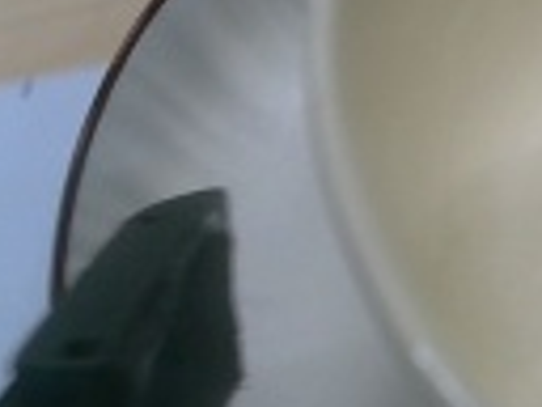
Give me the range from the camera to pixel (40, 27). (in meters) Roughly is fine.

Maybe 0.21 m.

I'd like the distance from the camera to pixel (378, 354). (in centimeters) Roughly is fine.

The camera is 14 cm from pixel (378, 354).

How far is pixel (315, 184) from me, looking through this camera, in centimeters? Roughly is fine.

It's about 15 cm away.

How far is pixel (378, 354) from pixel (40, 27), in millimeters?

116 mm or so.

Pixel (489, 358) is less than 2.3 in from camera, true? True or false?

false

